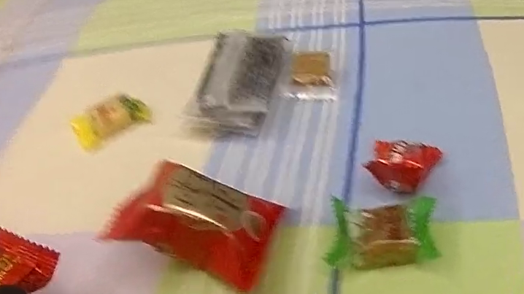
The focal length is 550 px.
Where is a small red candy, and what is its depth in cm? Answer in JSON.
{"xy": [403, 163], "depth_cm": 22.9}
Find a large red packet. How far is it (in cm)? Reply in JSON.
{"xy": [203, 221], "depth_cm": 20.4}
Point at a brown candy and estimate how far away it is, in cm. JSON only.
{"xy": [314, 71], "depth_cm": 29.7}
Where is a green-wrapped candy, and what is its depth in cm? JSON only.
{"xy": [382, 232], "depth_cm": 21.1}
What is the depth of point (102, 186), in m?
0.264
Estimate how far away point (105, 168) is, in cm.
27.4
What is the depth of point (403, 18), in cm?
34.6
